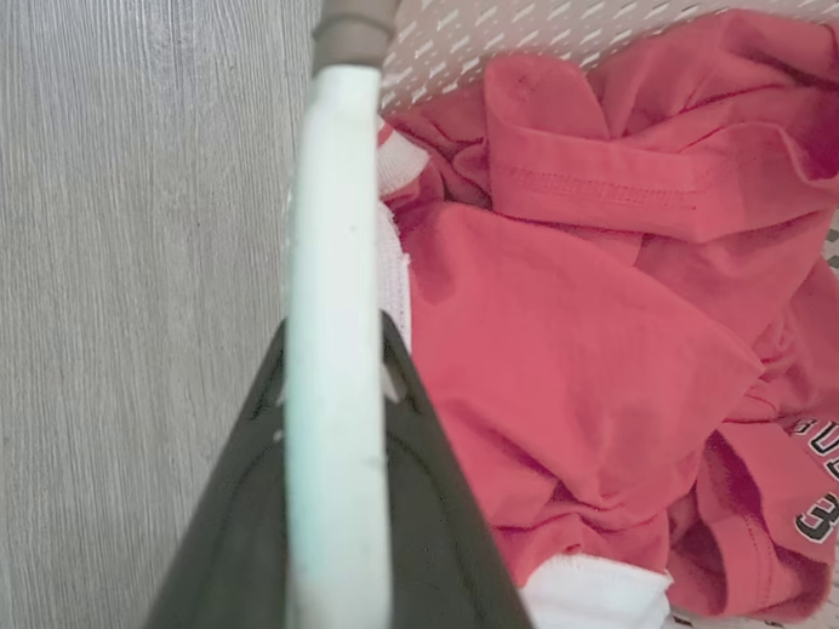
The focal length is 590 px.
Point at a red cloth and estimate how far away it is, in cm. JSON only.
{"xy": [640, 341], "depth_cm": 17.9}
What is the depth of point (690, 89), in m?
0.184
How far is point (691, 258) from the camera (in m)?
0.198
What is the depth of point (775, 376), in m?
0.232
